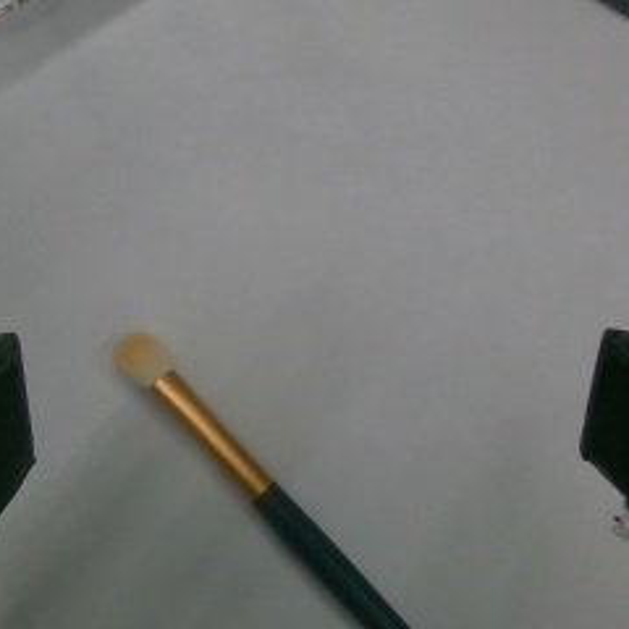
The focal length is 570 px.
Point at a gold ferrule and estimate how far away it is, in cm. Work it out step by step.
Position in the image: (174, 391)
Edges: (162, 378), (261, 490)
Size in pixels = √((261 − 162)² + (490 − 378)²) = 149 px
Physical size ≈ 3.5 cm
Distance from the camera = focal length × physical size / size in pixels = 570 × 3.5 / 149 = 13.4 cm
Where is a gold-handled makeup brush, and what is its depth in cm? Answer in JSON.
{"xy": [142, 360], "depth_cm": 13.6}
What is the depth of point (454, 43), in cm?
20.4
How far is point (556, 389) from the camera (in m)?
0.157
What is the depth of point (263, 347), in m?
0.147
